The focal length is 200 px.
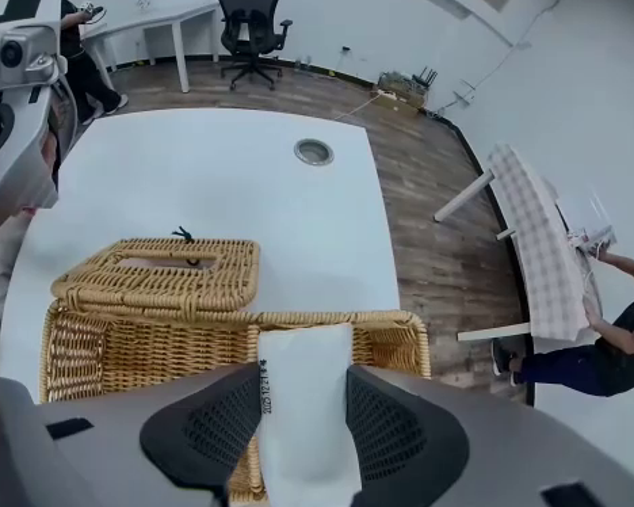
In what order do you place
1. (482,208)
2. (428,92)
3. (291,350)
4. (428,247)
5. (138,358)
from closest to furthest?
1. (291,350)
2. (138,358)
3. (428,247)
4. (482,208)
5. (428,92)

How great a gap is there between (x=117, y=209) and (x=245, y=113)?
0.280 metres

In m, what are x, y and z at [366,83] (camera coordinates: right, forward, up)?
(0.641, 2.143, 2.109)

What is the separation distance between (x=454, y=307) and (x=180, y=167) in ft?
5.297

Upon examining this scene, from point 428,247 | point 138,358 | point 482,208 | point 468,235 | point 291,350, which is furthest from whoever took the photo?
point 482,208

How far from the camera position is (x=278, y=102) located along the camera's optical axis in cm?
164.5

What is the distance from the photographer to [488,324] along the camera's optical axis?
4.267ft

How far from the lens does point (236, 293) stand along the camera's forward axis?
0.410ft

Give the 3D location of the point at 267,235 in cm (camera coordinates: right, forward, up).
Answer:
(-6.1, 25.0, 2.3)

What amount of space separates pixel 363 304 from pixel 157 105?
2351mm

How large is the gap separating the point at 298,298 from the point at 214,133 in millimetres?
309

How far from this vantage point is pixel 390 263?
27.6 centimetres

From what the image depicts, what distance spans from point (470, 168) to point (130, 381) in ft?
9.983

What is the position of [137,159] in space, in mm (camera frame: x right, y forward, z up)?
(-288, 250, 159)

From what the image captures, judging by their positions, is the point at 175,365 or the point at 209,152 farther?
the point at 209,152

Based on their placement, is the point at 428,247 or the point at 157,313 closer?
the point at 157,313

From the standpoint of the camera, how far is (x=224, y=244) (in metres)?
0.213

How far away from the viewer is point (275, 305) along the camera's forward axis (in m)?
0.219

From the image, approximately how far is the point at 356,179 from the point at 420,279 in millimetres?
1162

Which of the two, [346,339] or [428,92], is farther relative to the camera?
[428,92]

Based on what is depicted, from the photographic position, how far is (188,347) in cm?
17.0

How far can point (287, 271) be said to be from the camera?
237mm

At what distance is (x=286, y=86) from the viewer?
5.904 feet
